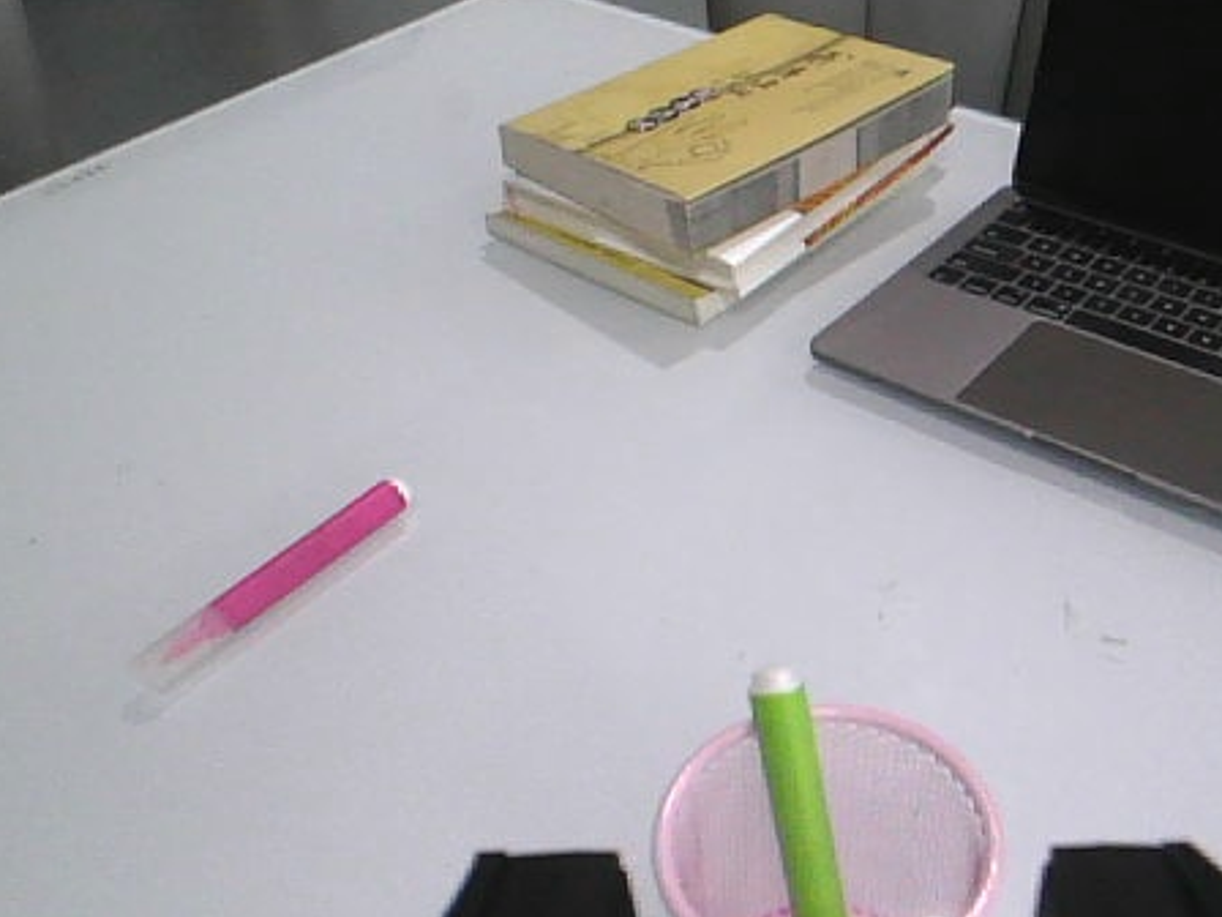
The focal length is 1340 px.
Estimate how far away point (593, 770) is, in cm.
48.1
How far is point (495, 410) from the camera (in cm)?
63.3
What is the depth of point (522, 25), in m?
0.97
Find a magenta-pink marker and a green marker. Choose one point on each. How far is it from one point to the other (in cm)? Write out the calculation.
Magenta-pink marker: at (186, 650), depth ≈ 51.7 cm
Green marker: at (778, 697), depth ≈ 35.2 cm
Difference in the image plane ≈ 22.9 cm
Depth difference = 51.7 - 35.2 = 16.5 cm
Straight-line distance = √(difference in the image plane² + depth difference²) = √(22.9² + 16.5²) = 28.2 cm
